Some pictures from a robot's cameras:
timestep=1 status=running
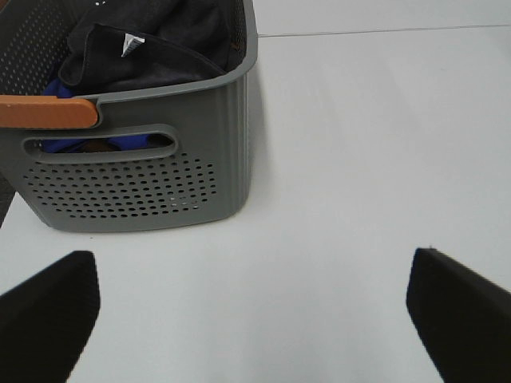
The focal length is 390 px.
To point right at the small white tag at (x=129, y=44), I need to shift 5 inches left and 2 inches up.
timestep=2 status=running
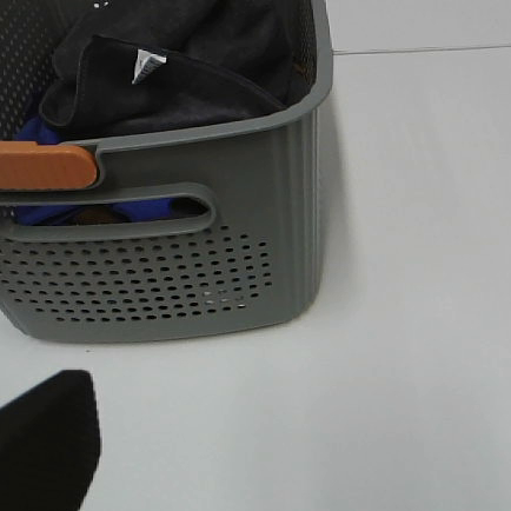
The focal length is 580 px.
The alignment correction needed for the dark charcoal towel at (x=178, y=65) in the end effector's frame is 4 inches left and 2 inches up.
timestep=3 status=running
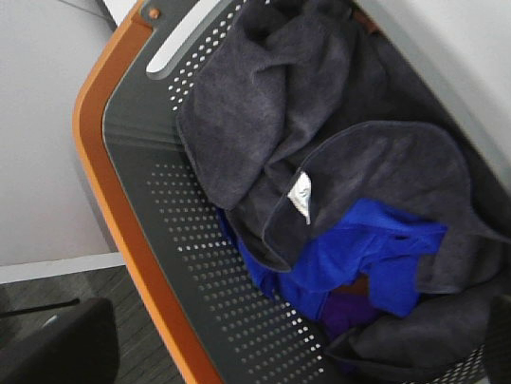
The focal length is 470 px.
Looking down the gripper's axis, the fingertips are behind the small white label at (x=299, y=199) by 10 inches.
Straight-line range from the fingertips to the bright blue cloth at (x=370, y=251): 11 inches.
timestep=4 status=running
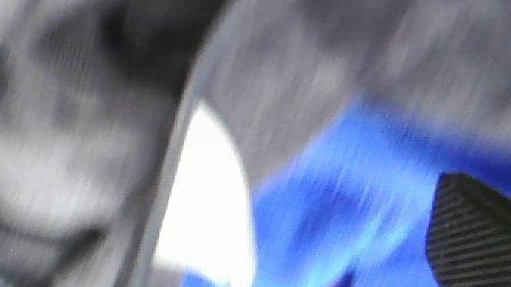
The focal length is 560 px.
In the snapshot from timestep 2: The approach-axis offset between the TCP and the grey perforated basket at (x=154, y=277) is 9 inches.
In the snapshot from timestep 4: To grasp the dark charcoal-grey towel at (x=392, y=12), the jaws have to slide right.
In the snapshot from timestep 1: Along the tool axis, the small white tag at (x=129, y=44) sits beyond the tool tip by 15 inches.
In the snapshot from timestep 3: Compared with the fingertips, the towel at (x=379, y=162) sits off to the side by 3 inches right.
